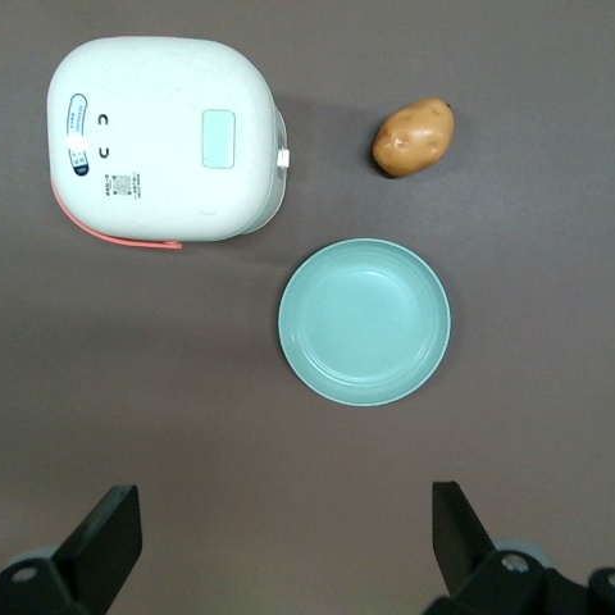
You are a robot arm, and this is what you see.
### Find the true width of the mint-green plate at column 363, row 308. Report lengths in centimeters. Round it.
20 centimetres

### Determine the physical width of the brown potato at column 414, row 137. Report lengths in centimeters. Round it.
9 centimetres

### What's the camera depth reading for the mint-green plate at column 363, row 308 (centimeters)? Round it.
58 centimetres

